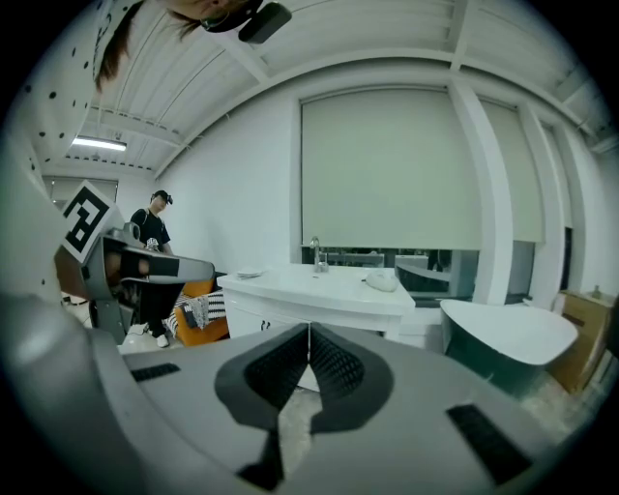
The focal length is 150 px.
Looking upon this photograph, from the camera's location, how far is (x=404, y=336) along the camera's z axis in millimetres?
856

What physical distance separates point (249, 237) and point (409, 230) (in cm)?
137.2

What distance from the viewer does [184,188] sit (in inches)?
71.34

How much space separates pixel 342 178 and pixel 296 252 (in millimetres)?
749

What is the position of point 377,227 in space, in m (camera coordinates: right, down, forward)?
(0.526, -0.151, 1.072)

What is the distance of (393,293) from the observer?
60.5 cm

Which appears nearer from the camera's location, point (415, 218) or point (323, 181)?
point (415, 218)

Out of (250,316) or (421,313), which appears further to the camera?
(421,313)

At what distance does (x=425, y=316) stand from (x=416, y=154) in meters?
1.285

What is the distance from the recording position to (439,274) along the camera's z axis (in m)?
1.345

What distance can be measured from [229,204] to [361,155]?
135.5 cm

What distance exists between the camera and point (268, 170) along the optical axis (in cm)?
119.4

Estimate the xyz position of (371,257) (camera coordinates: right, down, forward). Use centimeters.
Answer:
(71.7, 12.4, 161.8)

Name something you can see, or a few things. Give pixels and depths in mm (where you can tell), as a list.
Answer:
- white bathtub (508, 339)
- striped blanket (216, 305): 1028 mm

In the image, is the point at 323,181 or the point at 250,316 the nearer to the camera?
the point at 250,316

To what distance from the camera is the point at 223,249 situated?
1461 mm

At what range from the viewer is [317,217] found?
1246 millimetres

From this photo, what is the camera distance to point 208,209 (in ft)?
5.078
